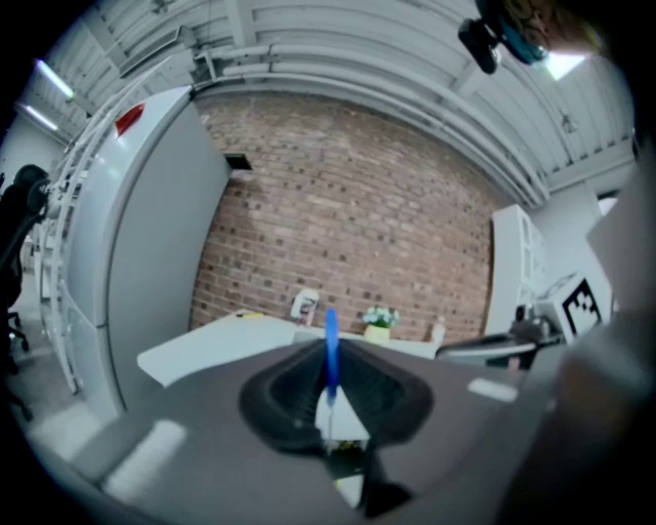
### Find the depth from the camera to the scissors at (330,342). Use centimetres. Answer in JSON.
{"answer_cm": 10.5}

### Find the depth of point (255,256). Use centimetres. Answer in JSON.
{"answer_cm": 78.6}

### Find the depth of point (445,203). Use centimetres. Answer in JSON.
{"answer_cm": 96.6}

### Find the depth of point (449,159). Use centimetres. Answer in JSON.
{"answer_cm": 103.3}

